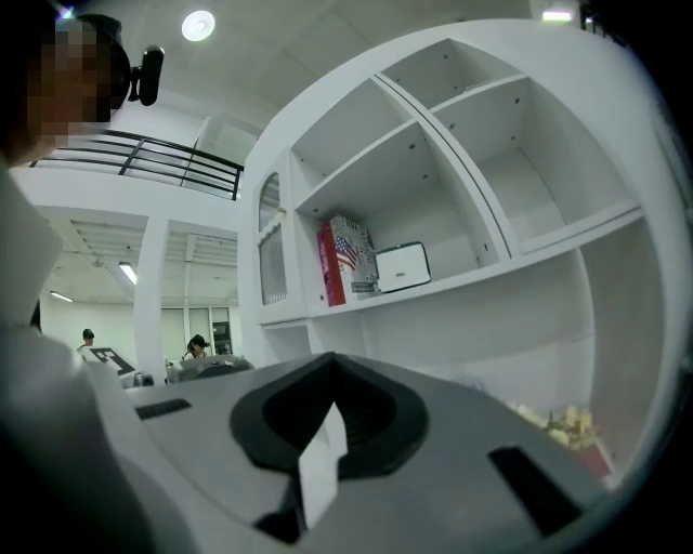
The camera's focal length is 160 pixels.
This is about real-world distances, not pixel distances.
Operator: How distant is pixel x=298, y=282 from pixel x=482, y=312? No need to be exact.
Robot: about 492 mm
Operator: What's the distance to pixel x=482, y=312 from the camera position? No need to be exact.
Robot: about 345 mm
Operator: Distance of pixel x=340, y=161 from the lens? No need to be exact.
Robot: about 645 mm
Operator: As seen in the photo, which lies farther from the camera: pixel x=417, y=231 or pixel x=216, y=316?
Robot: pixel x=216, y=316
